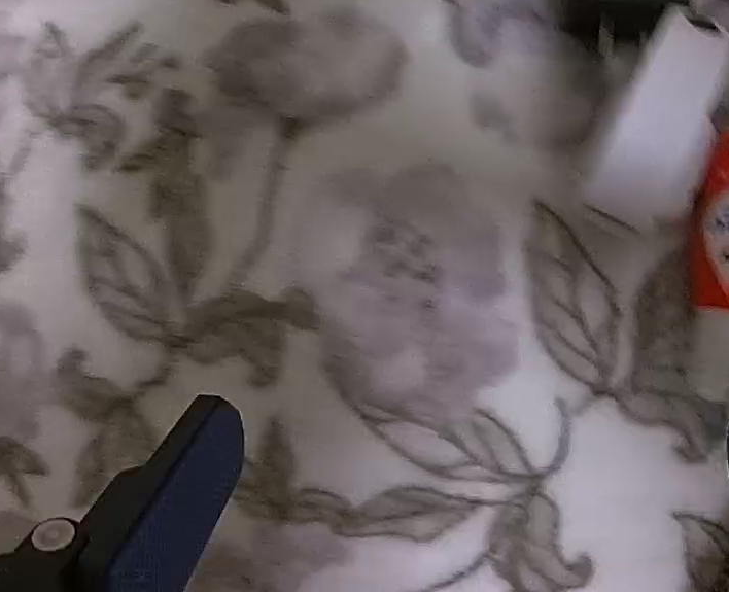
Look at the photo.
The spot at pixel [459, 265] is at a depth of seven inches.
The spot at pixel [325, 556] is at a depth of seven inches.
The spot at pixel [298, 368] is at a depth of seven inches.
